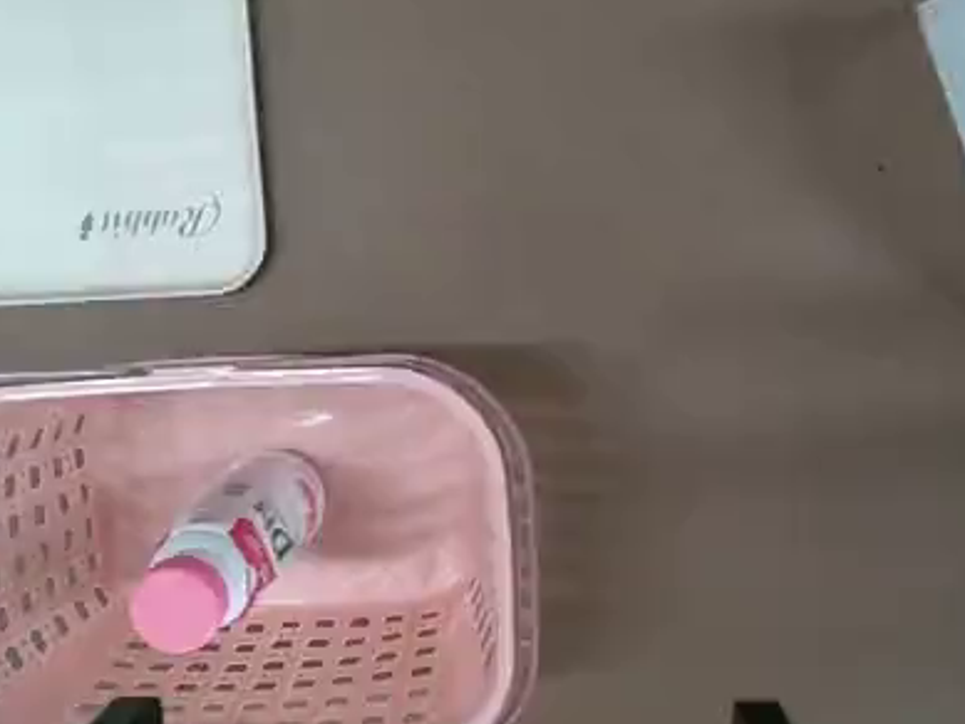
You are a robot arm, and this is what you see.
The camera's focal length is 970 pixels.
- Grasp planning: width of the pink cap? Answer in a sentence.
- I'd estimate 42 millimetres.
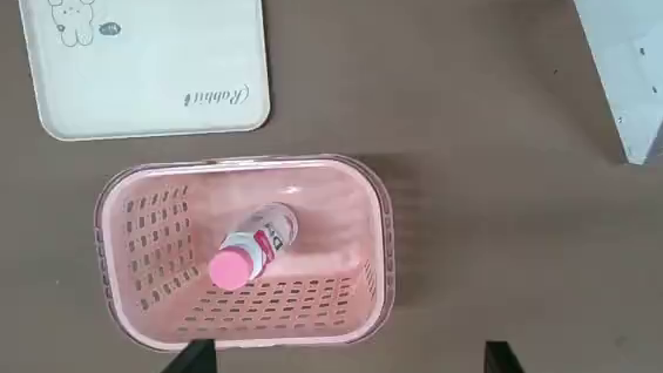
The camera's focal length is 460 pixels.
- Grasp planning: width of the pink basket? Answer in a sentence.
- I'd estimate 199 millimetres.
